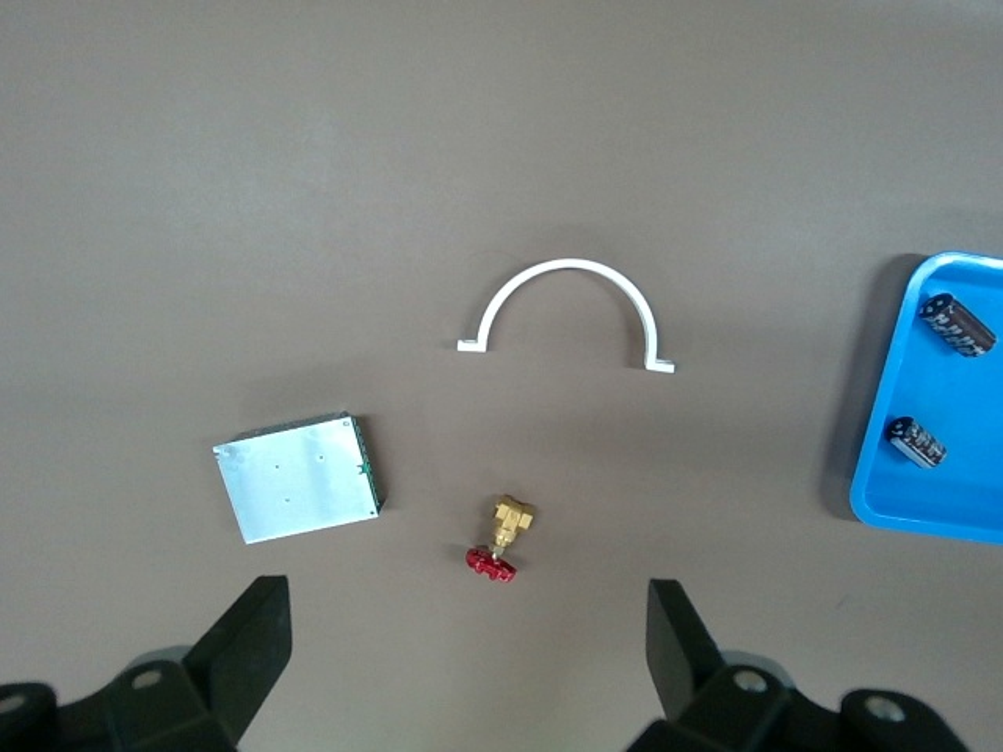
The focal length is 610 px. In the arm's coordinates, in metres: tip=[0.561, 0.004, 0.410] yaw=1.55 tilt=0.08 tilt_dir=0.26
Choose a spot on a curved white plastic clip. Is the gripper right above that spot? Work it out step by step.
Curved white plastic clip: at (467, 345)
Where the gripper would land: (486, 378)
Error right in the image ≈ -0.015 m
Error up in the image ≈ 0.034 m
Image right, in the arm's axes = (cos(yaw), sin(yaw)) = (cos(1.55), sin(1.55)) = (0.021, 1.000)
Image up, in the arm's axes = (-sin(yaw), cos(yaw)) = (-1.000, 0.021)
Move = error right · image right + error up · image up = -0.015 · (0.021, 1.000) + 0.034 · (-1.000, 0.021) = (-0.034, -0.014) m
New position = tip + move = (0.561, 0.004) + (-0.034, -0.014) = (0.527, -0.010) m
Length of the move = √((-0.034)² + (-0.014)²) = 0.037 m
Lined up (within 0.02 m)? 0.037 ≥ 0.02, so no
